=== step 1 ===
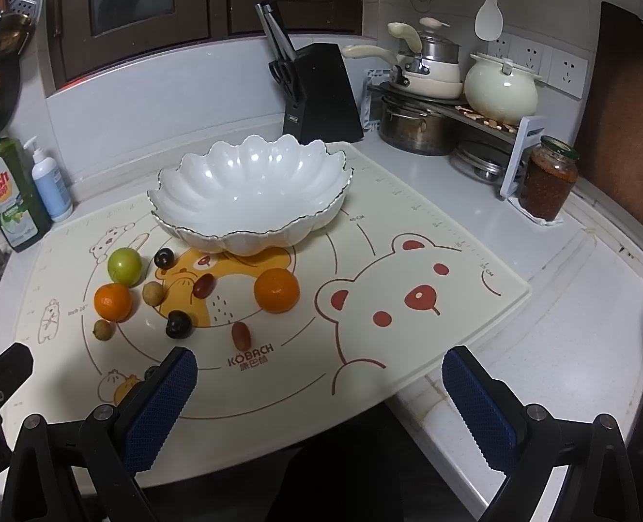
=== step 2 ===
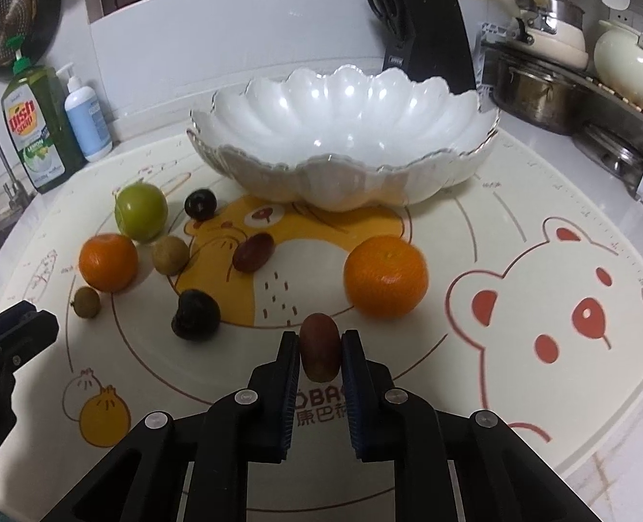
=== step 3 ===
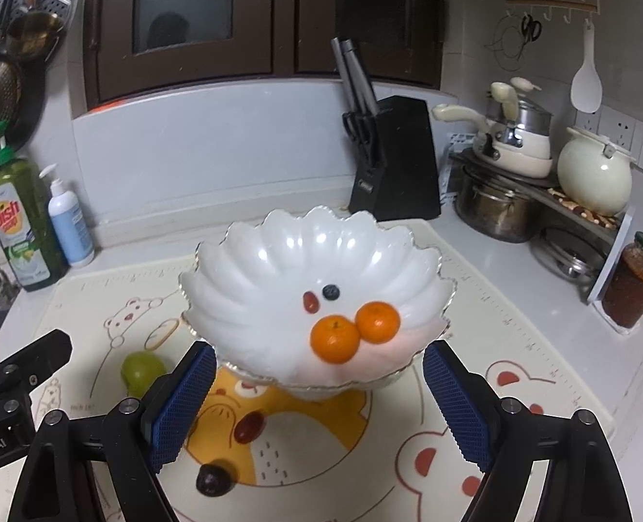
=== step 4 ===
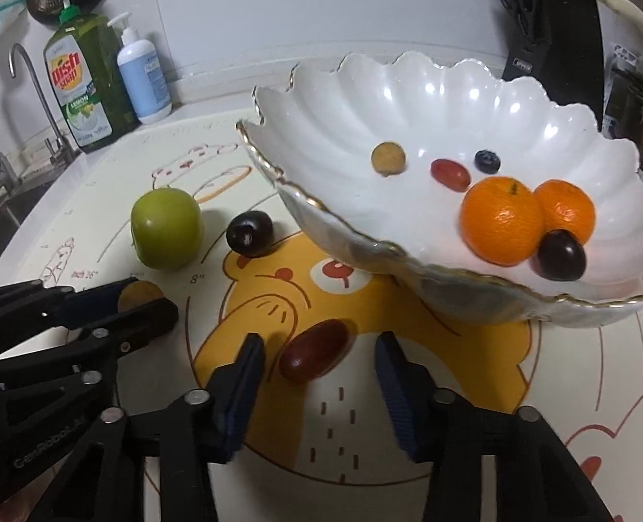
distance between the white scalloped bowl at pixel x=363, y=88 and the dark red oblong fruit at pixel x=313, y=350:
0.231m
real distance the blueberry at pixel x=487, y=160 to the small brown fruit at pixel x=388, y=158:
0.080m
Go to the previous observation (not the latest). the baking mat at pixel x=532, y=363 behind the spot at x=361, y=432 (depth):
0.048m
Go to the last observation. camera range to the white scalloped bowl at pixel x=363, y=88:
0.237m
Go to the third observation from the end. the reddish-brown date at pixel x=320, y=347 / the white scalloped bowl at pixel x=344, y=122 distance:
0.304m
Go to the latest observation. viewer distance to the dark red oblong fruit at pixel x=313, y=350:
0.115m
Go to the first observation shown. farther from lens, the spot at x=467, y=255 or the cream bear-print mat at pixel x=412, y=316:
the spot at x=467, y=255
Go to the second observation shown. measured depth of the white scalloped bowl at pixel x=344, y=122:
0.339m
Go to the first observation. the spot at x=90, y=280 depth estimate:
0.325m
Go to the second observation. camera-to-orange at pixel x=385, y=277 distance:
0.144m
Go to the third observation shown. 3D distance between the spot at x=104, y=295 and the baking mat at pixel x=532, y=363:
0.577m
